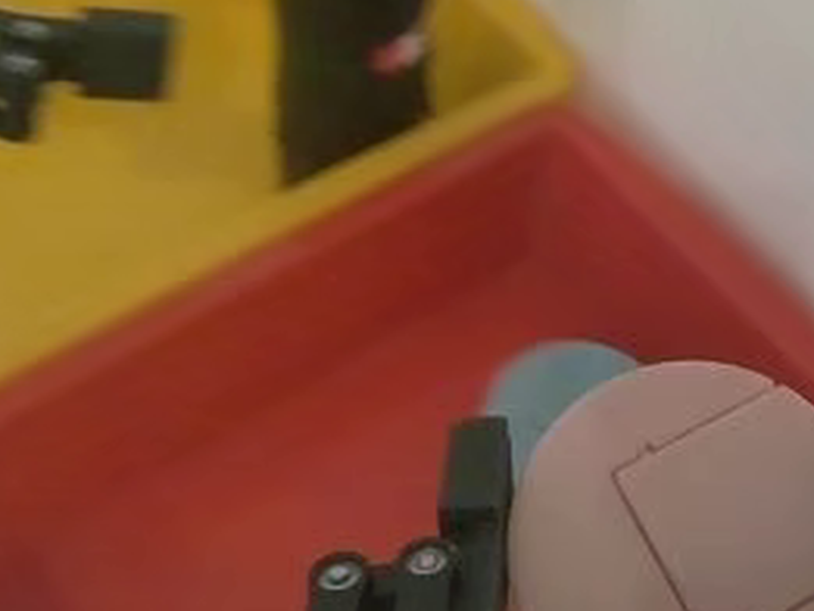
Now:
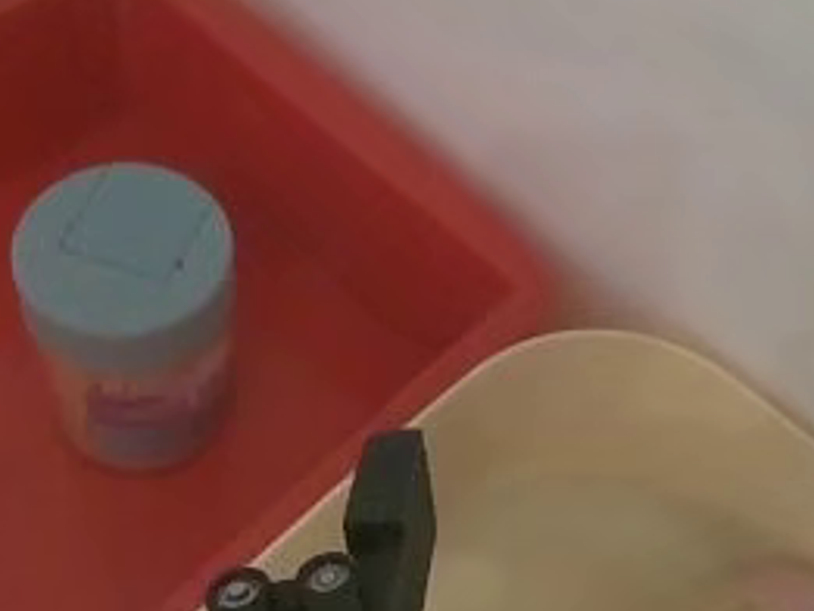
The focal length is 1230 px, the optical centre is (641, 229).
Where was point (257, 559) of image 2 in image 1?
out of view
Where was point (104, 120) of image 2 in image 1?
[506, 266]
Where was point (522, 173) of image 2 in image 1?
out of view
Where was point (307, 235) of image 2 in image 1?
hidden
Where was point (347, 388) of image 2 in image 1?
hidden
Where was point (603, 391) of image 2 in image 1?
out of view
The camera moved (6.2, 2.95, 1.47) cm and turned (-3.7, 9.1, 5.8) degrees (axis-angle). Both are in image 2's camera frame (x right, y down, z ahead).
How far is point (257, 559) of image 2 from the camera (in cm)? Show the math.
Same point in image 1: out of view, so can't triangulate
Depth by eye ≈ 26.0 cm
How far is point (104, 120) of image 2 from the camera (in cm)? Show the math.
Same point in image 1: (506, 266)
Lens distortion: small
Without the rotation = (506, 266) rotated by (3.7, -9.1, -5.8) degrees = (304, 210)
Disparity in x = 304 − 104 = 200 px
Pixels from centre = 304 − 641 = -337 px
Depth = (focal length × move right − pixels from centre × move ahead) / disparity = (1230 × 6.2 − (-337) × 1.47) / 200 = (7626 − (-495.39)) / 200 = 8121.39 / 200 = 40.6 cm
